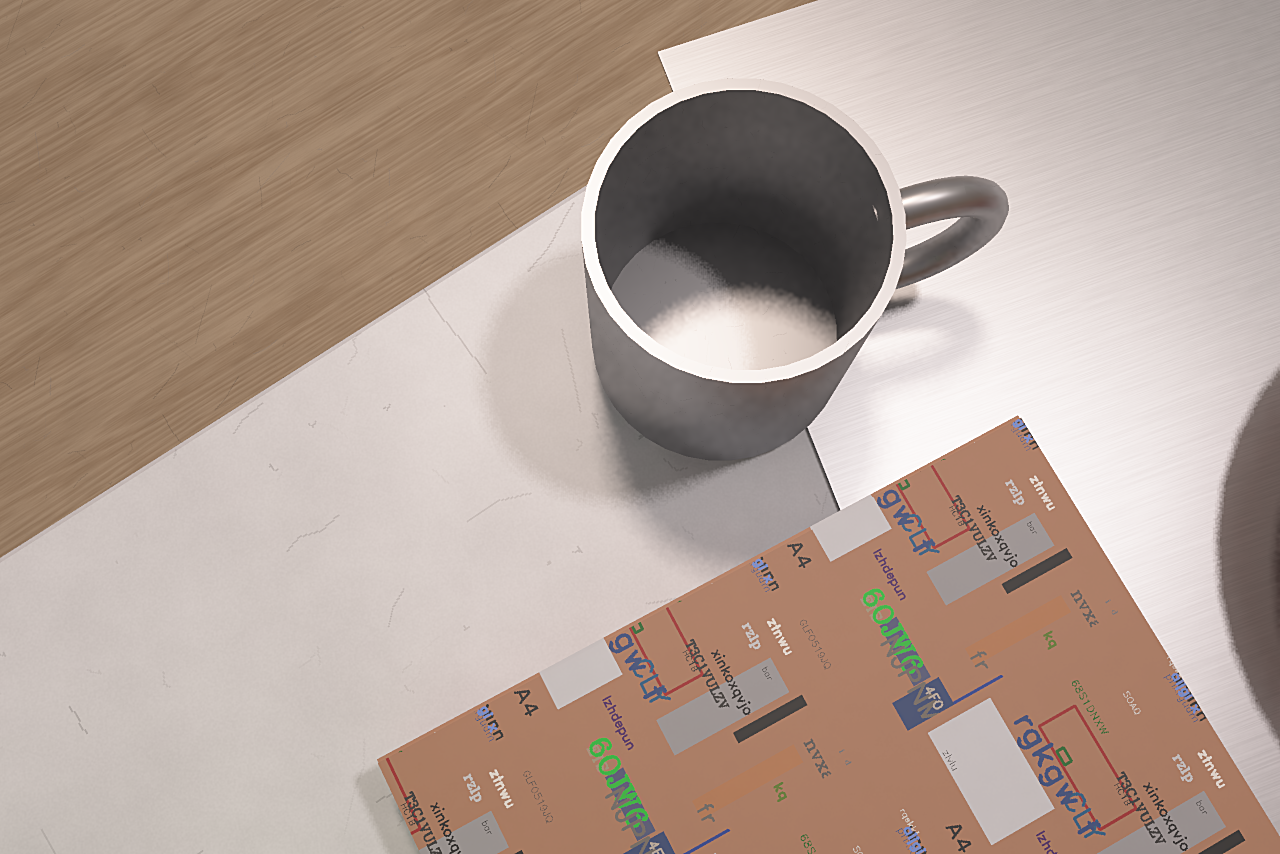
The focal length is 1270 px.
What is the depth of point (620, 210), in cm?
32.9
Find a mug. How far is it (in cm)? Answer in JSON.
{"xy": [752, 260], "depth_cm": 37.4}
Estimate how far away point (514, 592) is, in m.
0.357
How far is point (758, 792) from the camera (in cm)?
31.6
